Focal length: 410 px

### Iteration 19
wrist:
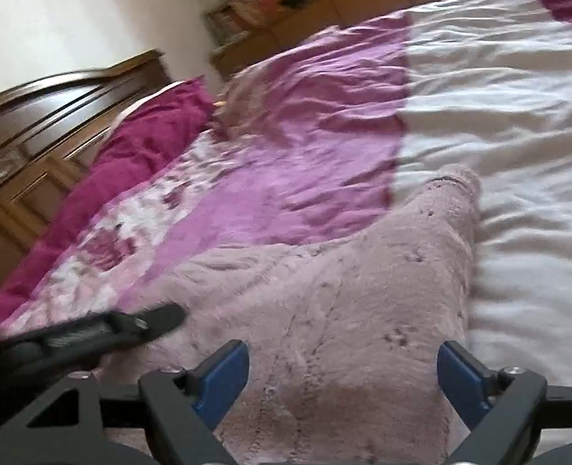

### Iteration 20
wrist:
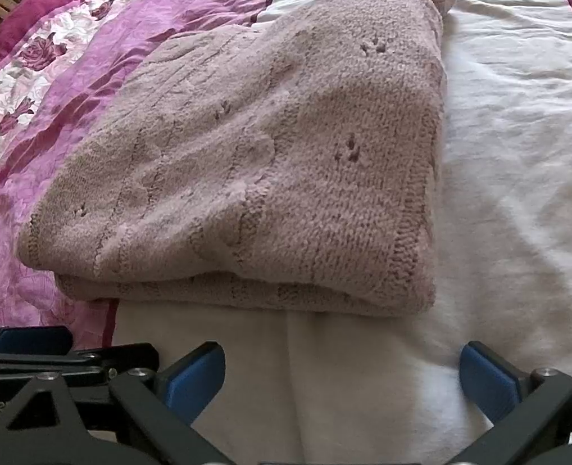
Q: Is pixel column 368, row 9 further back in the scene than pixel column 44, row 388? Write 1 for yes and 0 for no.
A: 1
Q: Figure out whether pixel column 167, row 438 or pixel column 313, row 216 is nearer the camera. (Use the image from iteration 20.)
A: Pixel column 167, row 438 is in front.
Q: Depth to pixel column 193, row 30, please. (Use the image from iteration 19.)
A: The camera is 238 centimeters from pixel column 193, row 30.
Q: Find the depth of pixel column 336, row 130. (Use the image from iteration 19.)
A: Estimated at 66 centimeters.
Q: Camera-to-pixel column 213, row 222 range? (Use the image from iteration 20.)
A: Maybe 15 centimeters.
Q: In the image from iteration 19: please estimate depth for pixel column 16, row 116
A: Around 122 centimeters.
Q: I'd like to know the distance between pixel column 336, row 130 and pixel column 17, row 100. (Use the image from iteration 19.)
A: Best guess: 125 centimeters.
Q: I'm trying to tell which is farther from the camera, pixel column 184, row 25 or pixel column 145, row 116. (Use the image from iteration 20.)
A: The more distant is pixel column 184, row 25.
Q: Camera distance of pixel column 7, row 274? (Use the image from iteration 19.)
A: Looks like 97 centimeters.
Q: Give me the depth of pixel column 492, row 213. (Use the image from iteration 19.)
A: Approximately 28 centimeters.
